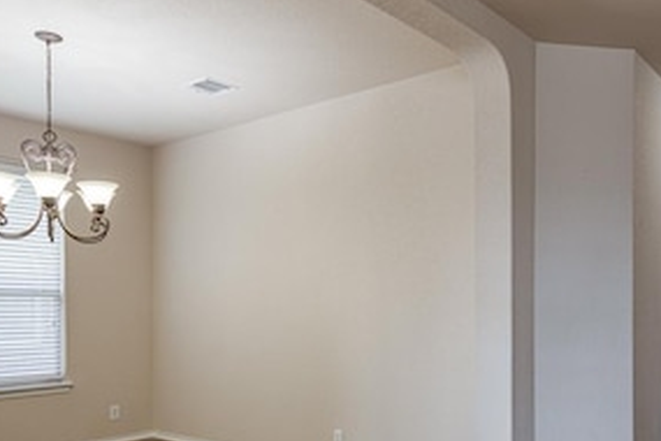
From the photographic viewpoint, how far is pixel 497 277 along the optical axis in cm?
335

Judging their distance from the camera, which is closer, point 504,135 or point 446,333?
point 504,135

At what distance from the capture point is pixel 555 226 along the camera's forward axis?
351 cm

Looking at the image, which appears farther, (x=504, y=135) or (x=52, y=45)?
(x=52, y=45)

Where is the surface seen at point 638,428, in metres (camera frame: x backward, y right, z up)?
(-3.40, 1.82, -1.22)

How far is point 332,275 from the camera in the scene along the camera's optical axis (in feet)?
16.0

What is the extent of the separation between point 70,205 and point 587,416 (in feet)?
15.4

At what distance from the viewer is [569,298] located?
11.3ft

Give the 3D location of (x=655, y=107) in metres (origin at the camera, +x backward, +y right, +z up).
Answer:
(-3.92, 2.08, 0.72)

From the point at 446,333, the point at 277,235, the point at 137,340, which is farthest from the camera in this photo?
the point at 137,340

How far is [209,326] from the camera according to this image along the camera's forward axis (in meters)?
5.89

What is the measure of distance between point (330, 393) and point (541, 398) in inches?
72.6

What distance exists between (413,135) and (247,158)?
1.77 meters

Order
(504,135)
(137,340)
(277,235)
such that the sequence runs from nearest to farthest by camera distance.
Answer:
(504,135) < (277,235) < (137,340)

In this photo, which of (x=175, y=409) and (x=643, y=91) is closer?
(x=643, y=91)

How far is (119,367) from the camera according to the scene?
6.22 meters

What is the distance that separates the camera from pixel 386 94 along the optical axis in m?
4.66

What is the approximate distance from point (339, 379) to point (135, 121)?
2.76 metres

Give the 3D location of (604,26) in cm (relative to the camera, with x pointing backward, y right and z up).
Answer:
(-337, 147, 102)

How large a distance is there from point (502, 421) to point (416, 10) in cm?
208

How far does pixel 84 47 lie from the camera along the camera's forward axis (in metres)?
4.28

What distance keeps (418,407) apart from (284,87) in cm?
242

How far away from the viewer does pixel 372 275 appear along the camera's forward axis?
15.1 feet
